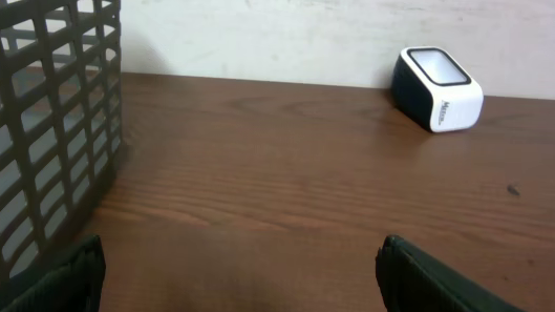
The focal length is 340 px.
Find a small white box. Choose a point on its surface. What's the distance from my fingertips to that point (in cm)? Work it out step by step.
Where the fingertips would meet: pixel (234, 252), depth ≈ 9.5 cm
Small white box: pixel (438, 94), depth ≈ 45.6 cm
Ahead = object depth − fingertip depth = 45.6 − 9.5 = 36.1 cm
Right of the fingertips ≈ 27.0 cm
Down from the fingertips ≈ -8.5 cm
Straight-line distance = √(ahead² + right² + down²) = √(36.1² + 27.0² + (-8.5)²) = 45.9 cm
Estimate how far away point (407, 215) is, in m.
0.341
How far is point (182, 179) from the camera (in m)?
0.378
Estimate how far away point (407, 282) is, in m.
0.079
